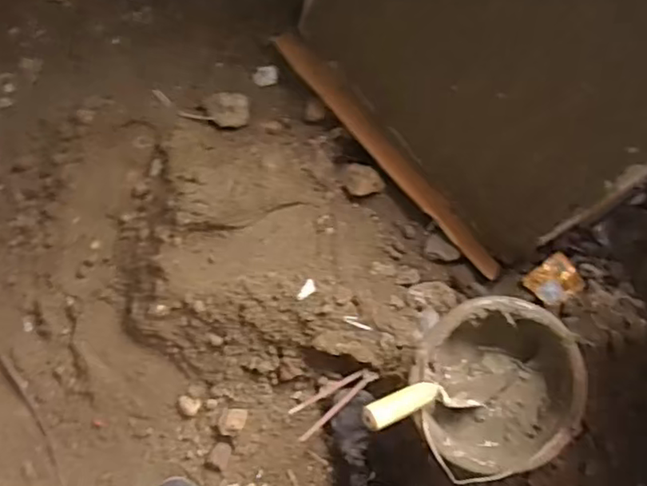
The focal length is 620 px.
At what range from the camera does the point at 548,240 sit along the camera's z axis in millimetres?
1000

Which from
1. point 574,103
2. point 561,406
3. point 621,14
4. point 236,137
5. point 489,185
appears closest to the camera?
point 621,14

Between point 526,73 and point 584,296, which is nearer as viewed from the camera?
point 526,73

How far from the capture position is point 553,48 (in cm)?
81.3

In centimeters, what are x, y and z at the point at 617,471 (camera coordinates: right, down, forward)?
(51.8, 40.1, 109.8)

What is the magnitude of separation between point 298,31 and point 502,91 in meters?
0.423

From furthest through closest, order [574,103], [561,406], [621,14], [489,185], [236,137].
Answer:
[236,137] → [489,185] → [561,406] → [574,103] → [621,14]

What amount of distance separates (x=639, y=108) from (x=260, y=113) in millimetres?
648

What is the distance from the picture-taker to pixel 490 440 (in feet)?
3.115

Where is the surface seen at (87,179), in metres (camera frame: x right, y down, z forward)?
(-0.435, -0.117, 1.149)

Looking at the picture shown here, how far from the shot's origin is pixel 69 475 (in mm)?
1147

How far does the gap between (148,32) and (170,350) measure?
600mm

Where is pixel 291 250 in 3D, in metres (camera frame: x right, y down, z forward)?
(-0.056, 0.013, 1.074)

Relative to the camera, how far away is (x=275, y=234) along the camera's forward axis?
3.548 feet

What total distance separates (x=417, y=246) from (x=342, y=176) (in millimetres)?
187

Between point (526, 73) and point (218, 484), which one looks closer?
point (526, 73)

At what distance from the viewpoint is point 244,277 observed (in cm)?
103.0

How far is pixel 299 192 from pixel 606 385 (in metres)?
0.633

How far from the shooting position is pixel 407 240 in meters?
1.117

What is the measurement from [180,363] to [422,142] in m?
0.576

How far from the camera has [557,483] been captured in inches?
43.16

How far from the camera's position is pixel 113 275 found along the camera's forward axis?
45.08 inches

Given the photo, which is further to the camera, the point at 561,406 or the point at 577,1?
the point at 561,406
